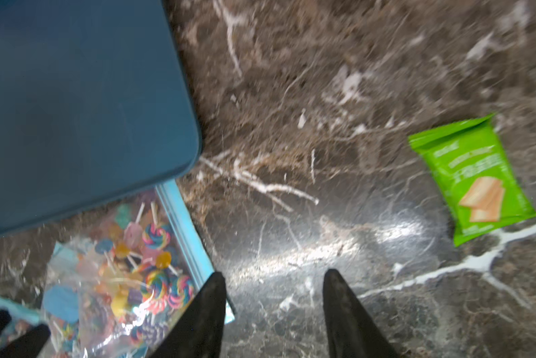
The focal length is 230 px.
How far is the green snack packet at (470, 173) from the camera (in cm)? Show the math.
Physical size ≈ 7.5 cm
Opposite edges: (449, 124), (495, 228)
Size in the image = √((495 − 449)² + (228 − 124)²) = 114 px
Distance from the camera = focal length × physical size ÷ size in the image = 230 × 7.5 ÷ 114 = 15.1 cm
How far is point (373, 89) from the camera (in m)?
0.18
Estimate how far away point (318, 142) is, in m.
0.20
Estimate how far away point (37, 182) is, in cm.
27.9
